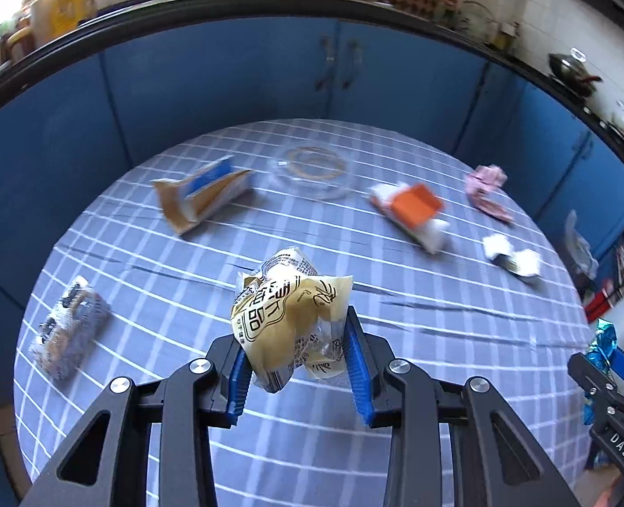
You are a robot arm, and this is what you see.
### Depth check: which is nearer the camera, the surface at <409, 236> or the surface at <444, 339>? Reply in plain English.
Going with the surface at <444, 339>.

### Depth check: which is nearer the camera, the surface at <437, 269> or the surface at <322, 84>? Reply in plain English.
Going with the surface at <437, 269>.

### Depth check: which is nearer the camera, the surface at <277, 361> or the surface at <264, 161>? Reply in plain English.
Going with the surface at <277, 361>.

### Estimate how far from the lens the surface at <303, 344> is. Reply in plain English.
Its depth is about 98 mm.

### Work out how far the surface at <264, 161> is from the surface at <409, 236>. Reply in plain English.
I get 161 mm.

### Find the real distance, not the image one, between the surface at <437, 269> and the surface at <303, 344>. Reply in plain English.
Looks like 156 mm.

